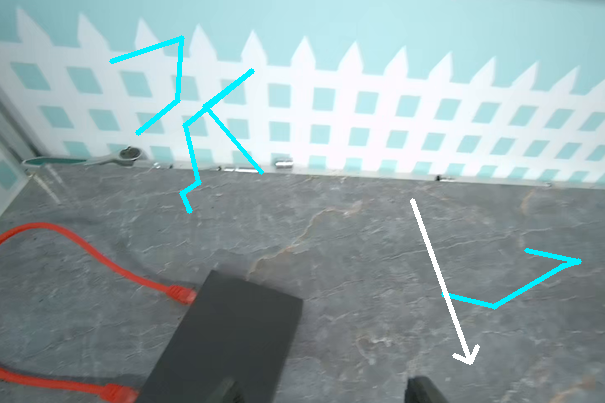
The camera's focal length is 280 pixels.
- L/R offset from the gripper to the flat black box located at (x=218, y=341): left: 8.7 cm
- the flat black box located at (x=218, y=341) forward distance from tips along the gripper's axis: 12.0 cm
